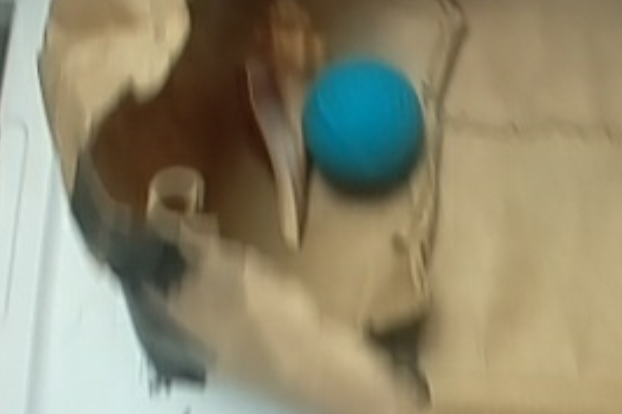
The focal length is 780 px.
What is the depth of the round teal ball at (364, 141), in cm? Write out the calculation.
Actual size ≈ 4.2 cm
Opposite edges: (364, 59), (364, 190)
Size in the image = 190 − 59 = 131 px
Depth = focal length × actual size ÷ size in the image = 780 × 4.2 ÷ 131 = 25.0 cm
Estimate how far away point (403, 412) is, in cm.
16.1
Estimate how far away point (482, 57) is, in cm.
27.6
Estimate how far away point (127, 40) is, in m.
0.177
